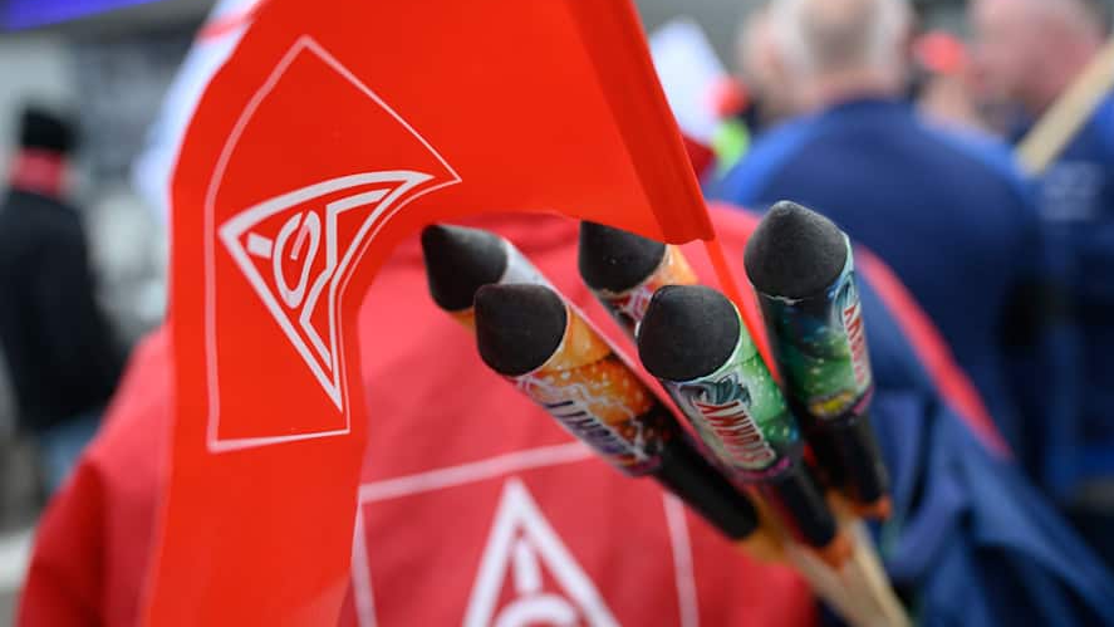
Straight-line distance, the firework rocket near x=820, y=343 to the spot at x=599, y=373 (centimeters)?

7.7

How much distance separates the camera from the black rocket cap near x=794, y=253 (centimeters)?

52.1

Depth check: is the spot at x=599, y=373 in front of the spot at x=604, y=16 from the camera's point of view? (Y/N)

N

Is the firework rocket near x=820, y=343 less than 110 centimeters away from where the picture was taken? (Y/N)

Y

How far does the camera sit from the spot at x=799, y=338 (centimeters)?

54.5

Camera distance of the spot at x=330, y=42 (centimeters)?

50.1

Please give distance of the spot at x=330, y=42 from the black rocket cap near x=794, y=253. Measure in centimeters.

16.2

